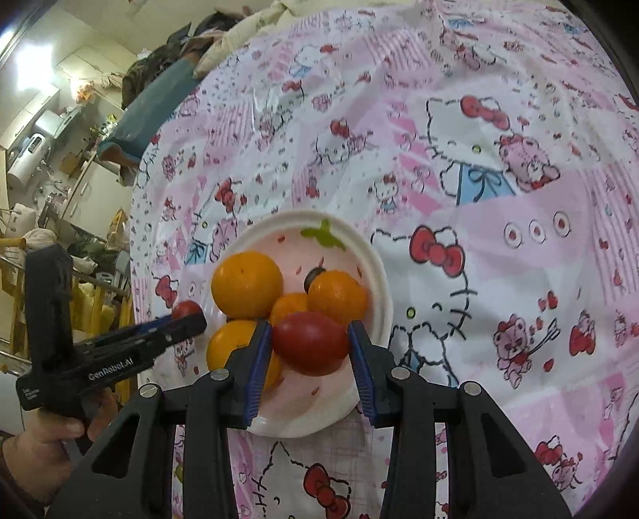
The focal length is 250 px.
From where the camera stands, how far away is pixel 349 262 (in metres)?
0.191

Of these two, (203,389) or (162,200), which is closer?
(203,389)

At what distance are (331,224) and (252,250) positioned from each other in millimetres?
92

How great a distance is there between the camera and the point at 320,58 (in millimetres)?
326

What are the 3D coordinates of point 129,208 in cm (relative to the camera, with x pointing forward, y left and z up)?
(200.0, 185.7, 58.6)

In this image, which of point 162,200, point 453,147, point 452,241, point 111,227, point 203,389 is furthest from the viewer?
point 111,227

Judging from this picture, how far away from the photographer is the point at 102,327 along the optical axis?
1.244m

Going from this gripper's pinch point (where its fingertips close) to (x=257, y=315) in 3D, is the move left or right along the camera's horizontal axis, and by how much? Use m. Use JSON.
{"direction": "left", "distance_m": 0.044}

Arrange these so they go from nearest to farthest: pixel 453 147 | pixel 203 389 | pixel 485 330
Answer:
pixel 203 389, pixel 485 330, pixel 453 147

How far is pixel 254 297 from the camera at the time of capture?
0.194 m

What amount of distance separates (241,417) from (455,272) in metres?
0.146

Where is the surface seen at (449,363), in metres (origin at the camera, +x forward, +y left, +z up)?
(0.127, -0.088, -0.061)

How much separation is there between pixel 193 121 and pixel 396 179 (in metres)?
0.423

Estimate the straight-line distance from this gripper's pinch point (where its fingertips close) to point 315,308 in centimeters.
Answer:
4.0

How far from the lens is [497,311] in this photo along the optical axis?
0.118 meters

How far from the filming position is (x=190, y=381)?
23.6cm

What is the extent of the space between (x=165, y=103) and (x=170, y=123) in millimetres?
134

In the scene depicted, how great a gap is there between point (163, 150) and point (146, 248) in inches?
7.66

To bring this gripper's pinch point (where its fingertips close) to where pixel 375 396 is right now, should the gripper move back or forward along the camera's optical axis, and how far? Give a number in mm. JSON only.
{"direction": "back", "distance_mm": 61}

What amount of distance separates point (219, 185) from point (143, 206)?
198 mm

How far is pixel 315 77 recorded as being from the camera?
0.958ft

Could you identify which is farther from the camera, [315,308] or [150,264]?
[150,264]

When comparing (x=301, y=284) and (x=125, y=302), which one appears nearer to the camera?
(x=301, y=284)

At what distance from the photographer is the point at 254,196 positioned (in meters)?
0.273

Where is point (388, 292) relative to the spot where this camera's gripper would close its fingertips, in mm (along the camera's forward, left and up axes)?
(23, -49, 19)

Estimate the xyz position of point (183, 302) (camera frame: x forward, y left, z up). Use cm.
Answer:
(20.0, 11.3, -3.3)

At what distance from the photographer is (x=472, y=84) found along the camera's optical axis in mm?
165
